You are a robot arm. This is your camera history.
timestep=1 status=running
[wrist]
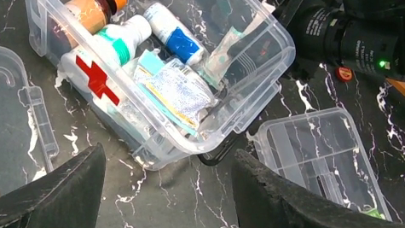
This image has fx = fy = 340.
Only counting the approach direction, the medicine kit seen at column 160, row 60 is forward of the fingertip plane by twenty-one centimetres.
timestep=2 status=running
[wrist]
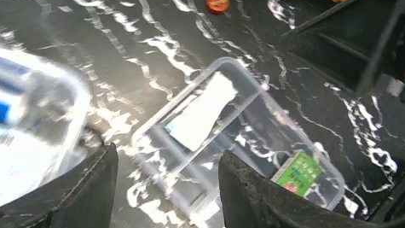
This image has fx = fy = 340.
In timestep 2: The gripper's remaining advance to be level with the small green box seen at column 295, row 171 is ten centimetres.
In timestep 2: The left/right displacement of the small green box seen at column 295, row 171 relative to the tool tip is fourteen centimetres to the right.
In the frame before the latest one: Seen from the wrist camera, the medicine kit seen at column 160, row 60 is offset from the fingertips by one centimetre to the left.
